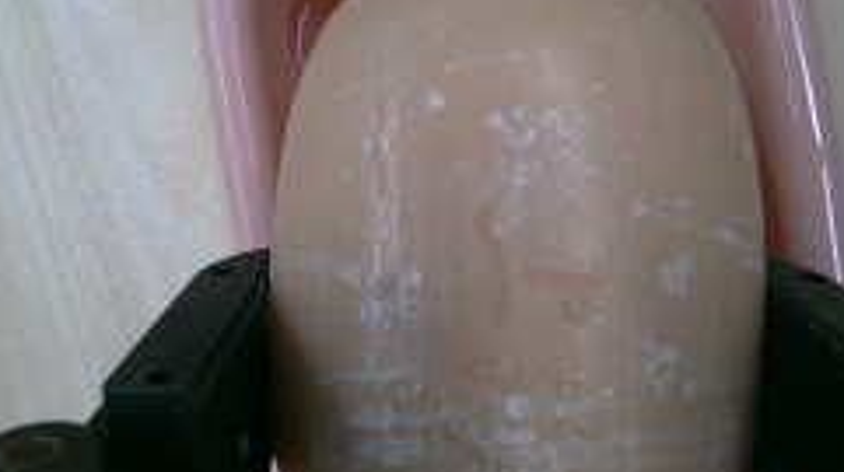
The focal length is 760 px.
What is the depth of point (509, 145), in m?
0.071
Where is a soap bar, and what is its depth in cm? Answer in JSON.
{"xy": [520, 281], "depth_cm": 7.0}
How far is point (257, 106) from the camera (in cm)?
10.8
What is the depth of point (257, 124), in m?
0.108
